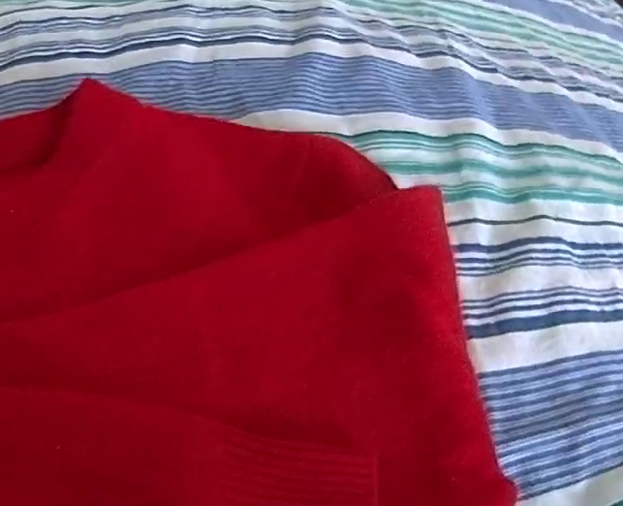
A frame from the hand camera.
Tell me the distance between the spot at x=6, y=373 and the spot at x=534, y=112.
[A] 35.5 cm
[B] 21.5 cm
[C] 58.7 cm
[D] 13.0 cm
[A] 35.5 cm
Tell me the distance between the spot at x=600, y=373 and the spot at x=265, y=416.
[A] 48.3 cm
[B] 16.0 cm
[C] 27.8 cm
[B] 16.0 cm
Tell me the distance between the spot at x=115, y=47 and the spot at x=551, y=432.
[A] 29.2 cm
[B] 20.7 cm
[A] 29.2 cm
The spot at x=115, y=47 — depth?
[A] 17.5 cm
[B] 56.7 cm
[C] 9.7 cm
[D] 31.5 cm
[D] 31.5 cm
